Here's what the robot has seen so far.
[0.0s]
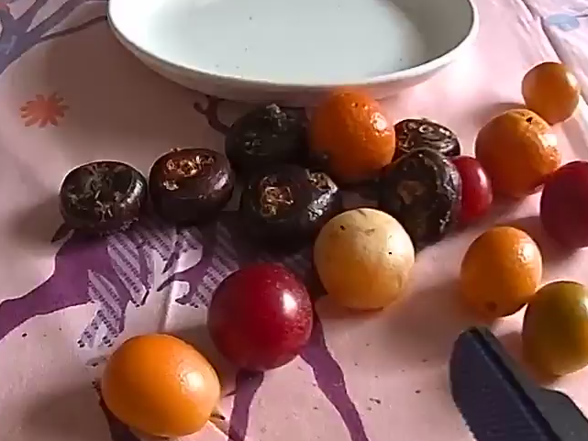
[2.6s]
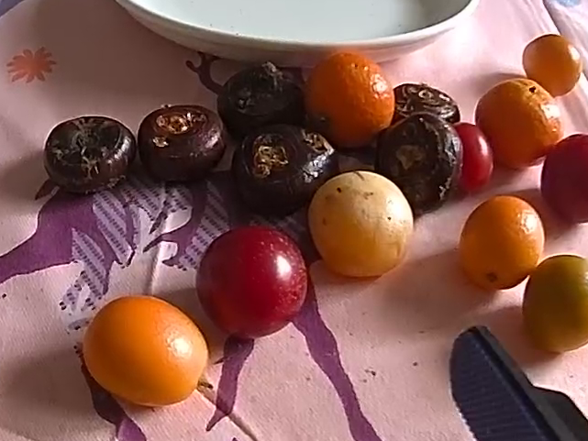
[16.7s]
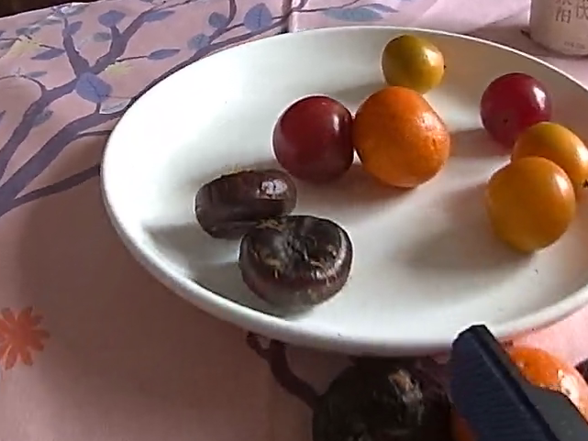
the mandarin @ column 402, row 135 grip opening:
1.8 inches.
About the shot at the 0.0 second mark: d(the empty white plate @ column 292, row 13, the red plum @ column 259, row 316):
10.9 inches.
